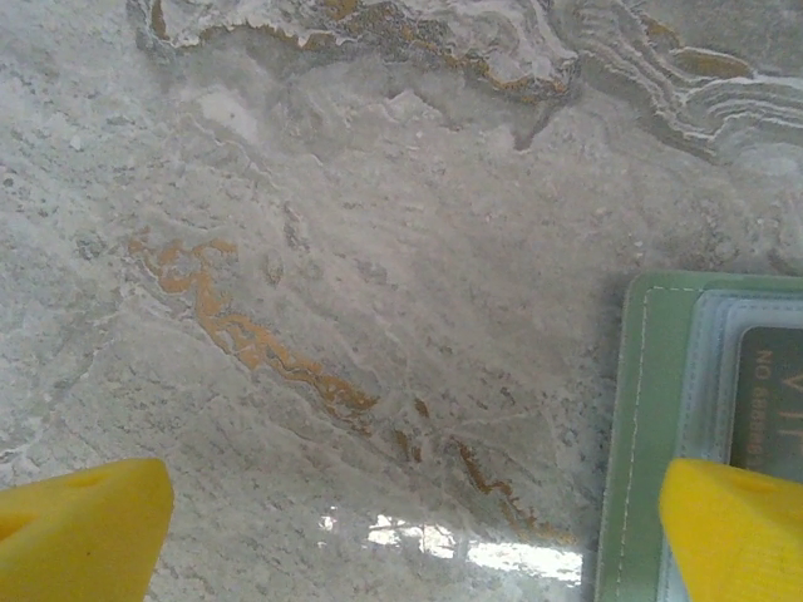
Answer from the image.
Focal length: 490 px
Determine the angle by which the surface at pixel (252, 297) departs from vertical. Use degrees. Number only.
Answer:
90
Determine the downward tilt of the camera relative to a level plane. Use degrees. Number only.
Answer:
82
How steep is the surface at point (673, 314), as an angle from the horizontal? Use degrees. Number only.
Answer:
22
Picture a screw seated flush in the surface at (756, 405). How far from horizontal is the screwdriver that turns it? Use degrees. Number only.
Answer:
87
